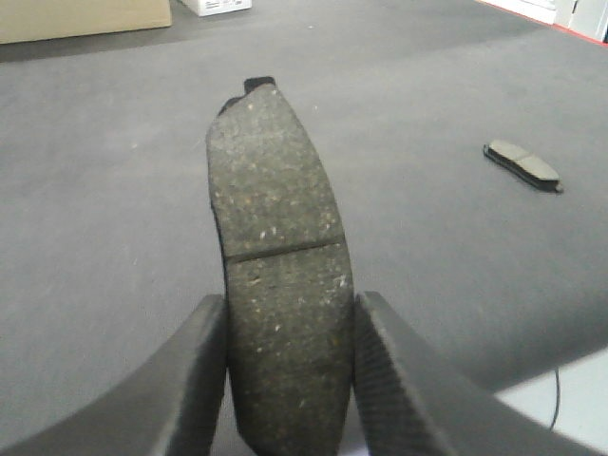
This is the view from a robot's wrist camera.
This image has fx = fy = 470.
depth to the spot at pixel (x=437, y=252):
18.7 in.
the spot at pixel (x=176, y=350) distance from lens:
3.8 in.
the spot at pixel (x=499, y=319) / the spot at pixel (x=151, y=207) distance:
15.0 in.
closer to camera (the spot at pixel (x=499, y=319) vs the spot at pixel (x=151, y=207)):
The spot at pixel (x=499, y=319).
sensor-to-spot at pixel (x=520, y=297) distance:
16.9 in.
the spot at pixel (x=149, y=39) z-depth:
40.9 in.
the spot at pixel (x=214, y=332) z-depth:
4.2 in.
